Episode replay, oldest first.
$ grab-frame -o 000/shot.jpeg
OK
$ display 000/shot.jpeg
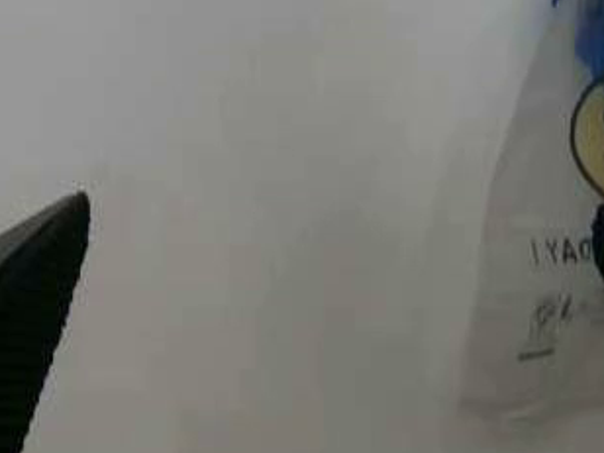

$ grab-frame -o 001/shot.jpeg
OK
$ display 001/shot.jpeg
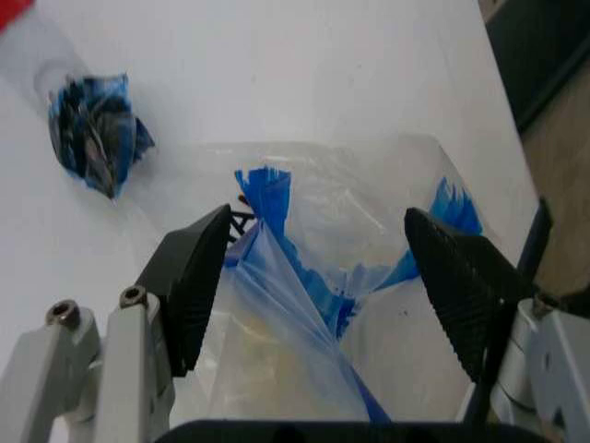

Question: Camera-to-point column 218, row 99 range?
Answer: 26.9 centimeters.

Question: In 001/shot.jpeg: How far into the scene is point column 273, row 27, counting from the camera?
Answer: 29.2 centimeters.

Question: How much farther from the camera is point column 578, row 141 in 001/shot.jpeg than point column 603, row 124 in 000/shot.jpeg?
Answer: 15.2 centimeters.

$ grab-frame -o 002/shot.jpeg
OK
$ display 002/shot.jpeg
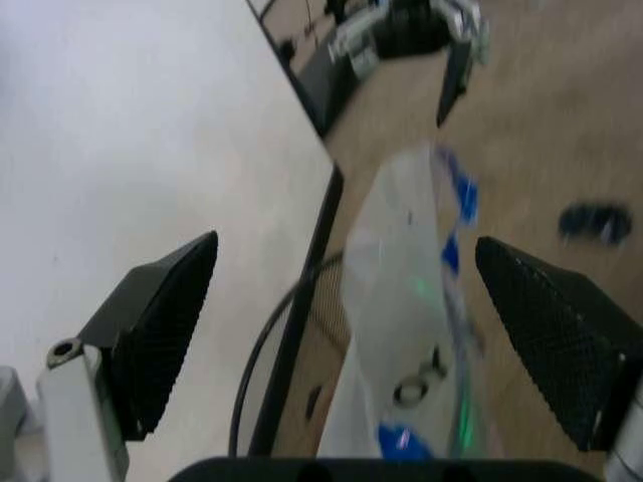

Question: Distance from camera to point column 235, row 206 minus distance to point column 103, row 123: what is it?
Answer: 17.2 centimeters.

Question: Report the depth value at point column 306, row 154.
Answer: 81.8 centimeters.

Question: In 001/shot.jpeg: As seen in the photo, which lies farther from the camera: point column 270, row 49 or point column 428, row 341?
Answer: Point column 428, row 341.

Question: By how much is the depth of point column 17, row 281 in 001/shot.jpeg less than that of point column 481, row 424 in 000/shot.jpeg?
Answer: 36.9 centimeters.

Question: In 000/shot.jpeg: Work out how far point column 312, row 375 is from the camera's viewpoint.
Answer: 54.5 centimeters.

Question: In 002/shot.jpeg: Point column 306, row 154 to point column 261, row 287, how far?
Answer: 30.2 centimeters.

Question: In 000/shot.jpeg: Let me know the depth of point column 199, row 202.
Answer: 50.4 centimeters.

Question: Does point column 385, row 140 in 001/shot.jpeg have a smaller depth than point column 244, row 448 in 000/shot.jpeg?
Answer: Yes.

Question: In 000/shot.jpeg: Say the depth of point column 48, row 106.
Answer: 47.6 centimeters.

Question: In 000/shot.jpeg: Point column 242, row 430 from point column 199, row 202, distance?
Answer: 15.5 centimeters.

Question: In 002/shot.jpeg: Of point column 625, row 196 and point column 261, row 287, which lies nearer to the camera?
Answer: Point column 625, row 196.

